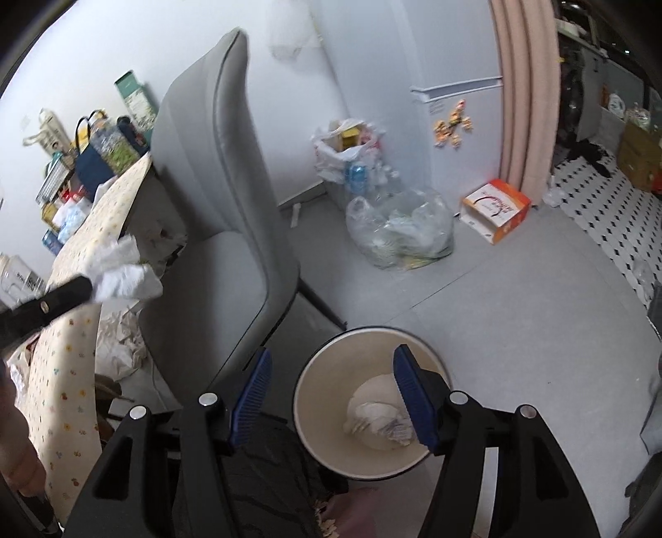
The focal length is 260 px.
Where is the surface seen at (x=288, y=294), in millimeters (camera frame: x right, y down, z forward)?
(-86, 22, 509)

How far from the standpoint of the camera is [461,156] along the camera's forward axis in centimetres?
73.7

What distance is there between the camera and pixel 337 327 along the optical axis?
34.51 inches

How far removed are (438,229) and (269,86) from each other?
0.89 m

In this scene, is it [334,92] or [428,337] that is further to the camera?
[334,92]

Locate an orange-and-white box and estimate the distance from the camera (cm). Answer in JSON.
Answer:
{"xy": [496, 211], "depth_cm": 80.4}

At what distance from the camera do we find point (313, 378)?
1.351ft

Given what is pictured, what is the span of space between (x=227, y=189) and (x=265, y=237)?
4.03 inches

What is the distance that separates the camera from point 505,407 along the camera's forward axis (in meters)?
0.55

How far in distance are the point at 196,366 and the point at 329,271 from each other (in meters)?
0.68

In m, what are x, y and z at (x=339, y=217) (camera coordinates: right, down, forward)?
(0.042, -0.319, 1.186)

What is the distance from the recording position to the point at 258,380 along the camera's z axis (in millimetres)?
94

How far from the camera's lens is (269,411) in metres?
0.77

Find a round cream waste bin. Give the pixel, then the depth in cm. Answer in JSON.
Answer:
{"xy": [314, 414], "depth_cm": 40.4}

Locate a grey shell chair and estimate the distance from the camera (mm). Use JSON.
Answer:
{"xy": [214, 207], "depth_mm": 601}

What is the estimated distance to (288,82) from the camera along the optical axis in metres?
0.82

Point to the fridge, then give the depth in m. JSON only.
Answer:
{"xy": [455, 137], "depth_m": 0.663}

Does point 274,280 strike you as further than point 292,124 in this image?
No

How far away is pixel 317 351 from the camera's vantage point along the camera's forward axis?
40.2 cm

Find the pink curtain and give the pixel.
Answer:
(525, 95)

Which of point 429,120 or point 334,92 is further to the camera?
point 334,92

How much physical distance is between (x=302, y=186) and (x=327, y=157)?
39.9cm
